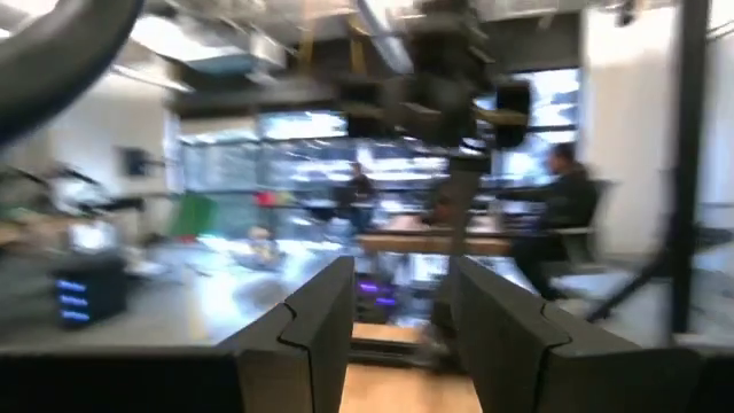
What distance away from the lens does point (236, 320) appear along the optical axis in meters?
2.92

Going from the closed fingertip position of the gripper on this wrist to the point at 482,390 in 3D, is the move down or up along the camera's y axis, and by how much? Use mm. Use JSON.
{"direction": "down", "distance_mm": 22}

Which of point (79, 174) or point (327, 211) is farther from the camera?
point (327, 211)

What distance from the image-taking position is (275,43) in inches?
188.81

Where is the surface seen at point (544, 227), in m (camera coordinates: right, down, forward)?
(1.232, 0.123, 2.616)

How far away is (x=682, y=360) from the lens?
3.6cm

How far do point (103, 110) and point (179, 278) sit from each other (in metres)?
1.91

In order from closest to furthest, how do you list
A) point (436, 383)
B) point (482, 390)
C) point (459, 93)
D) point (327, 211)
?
point (482, 390) < point (459, 93) < point (436, 383) < point (327, 211)

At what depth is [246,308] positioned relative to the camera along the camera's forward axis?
3.18 metres

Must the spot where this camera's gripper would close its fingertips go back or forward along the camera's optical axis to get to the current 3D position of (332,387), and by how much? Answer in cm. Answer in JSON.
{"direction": "back", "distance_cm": 3.4}

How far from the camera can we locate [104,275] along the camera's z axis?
9.734 ft

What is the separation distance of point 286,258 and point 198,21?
2.92 m

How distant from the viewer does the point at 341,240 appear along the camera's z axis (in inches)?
181.45

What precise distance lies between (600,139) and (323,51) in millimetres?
3384

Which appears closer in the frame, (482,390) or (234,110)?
(482,390)

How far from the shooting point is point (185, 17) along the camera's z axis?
406.1 cm

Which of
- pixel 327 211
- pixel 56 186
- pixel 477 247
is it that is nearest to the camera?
pixel 477 247

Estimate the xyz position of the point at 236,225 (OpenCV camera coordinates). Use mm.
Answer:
(-1788, 204, 4990)

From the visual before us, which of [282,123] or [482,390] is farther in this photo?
[282,123]

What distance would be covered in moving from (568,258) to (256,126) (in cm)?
398.6

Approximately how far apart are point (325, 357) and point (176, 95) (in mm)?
5791

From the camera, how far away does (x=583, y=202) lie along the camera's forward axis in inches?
100.67

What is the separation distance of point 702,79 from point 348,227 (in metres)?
4.15

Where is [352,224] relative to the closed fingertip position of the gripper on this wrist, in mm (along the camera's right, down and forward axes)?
(-220, 152, 4448)

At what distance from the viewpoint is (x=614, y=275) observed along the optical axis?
10.978ft

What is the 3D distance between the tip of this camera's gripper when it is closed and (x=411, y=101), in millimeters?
348

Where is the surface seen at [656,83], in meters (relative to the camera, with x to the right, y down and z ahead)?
(2.908, -1.289, 3.725)
